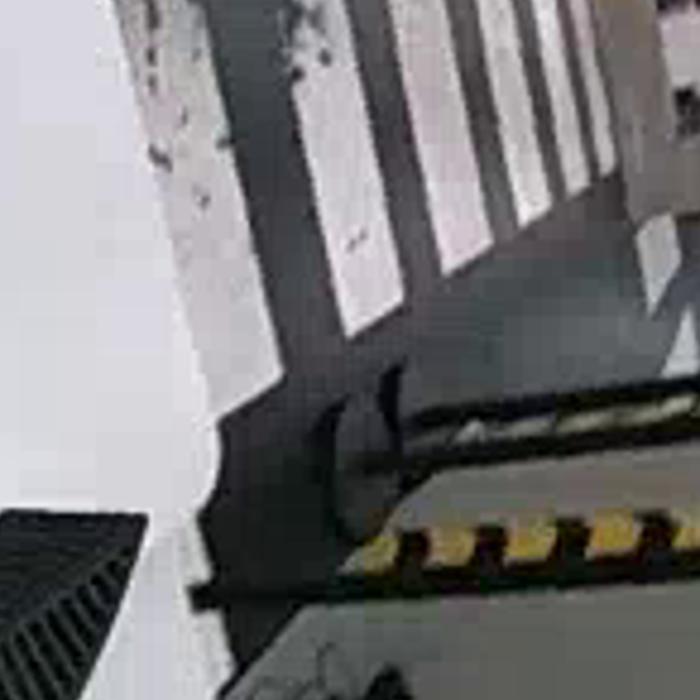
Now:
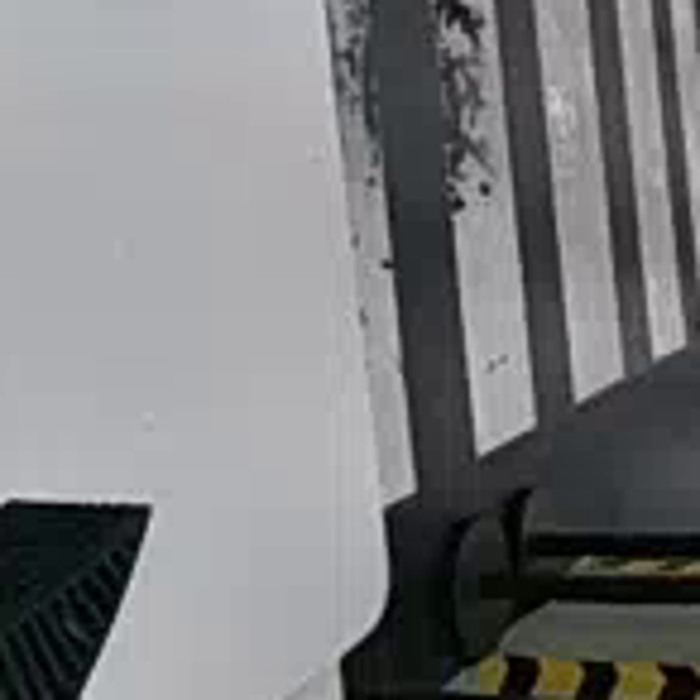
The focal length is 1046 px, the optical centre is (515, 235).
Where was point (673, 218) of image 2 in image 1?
[526, 79]
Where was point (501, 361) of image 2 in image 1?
[361, 237]
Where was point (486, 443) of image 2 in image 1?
[355, 322]
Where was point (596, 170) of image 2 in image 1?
[443, 34]
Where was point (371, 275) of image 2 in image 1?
[206, 158]
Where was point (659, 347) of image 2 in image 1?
[524, 212]
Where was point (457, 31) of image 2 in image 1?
out of view
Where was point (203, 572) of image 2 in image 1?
out of view
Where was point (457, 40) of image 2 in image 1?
out of view
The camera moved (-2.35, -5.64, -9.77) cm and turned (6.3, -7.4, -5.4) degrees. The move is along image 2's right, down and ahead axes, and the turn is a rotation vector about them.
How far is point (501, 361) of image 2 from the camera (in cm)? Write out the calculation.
Match in image 1: (361, 237)
Lens distortion: small
Without the rotation = (361, 237) rotated by (-6.3, 7.4, 5.4) degrees = (492, 344)
Parallax in y = 344 − 361 = -17 px
Pixels from centre = 344 − 235 = 109 px
Depth = (focal length × move down − pixels from centre × move ahead) ÷ parallax = (1046 × (-5.64) − 109 × (-9.77)) ÷ (-17) = (-5899.44 − (-1064.93)) ÷ (-17) = -4834.51 ÷ (-17) = 284.4 cm
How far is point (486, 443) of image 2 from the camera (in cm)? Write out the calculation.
Match in image 1: (355, 322)
Lens distortion: small
Without the rotation = (355, 322) rotated by (-6.3, 7.4, 5.4) degrees = (477, 428)
Parallax in y = 428 − 443 = -15 px
Pixels from centre = 428 − 235 = 193 px
Depth = (focal length × move down − pixels from centre × move ahead) ÷ parallax = (1046 × (-5.64) − 193 × (-9.77)) ÷ (-15) = (-5899.44 − (-1885.61)) ÷ (-15) = -4013.83 ÷ (-15) = 267.6 cm
